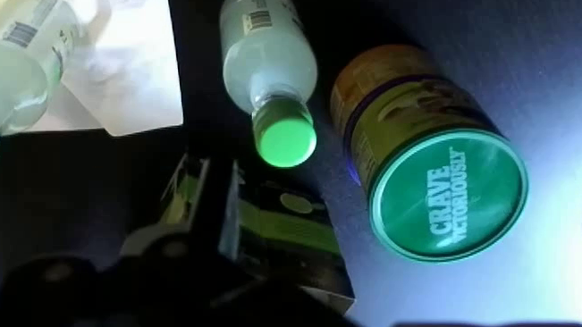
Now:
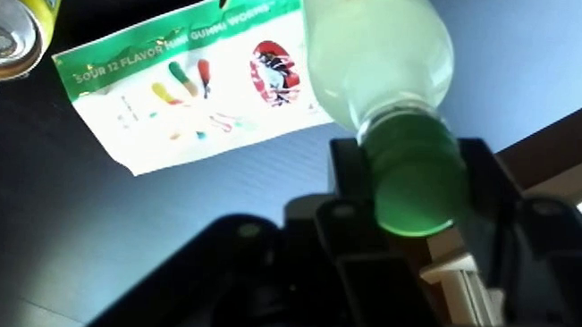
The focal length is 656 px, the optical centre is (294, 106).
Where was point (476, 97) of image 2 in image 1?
out of view
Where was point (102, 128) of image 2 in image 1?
out of view
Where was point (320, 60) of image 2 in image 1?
out of view
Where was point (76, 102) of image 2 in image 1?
out of view
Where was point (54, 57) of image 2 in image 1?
out of view
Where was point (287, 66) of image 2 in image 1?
out of view
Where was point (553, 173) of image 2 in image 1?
out of view
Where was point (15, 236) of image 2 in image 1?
out of view
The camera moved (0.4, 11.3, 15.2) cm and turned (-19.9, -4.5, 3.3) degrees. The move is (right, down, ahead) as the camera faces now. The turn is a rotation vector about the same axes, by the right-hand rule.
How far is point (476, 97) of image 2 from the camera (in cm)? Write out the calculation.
Match in image 1: out of view, so can't triangulate
Depth by eye: about 55.4 cm
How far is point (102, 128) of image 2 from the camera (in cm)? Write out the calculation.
Match in image 1: out of view, so can't triangulate
Depth by eye: about 50.3 cm
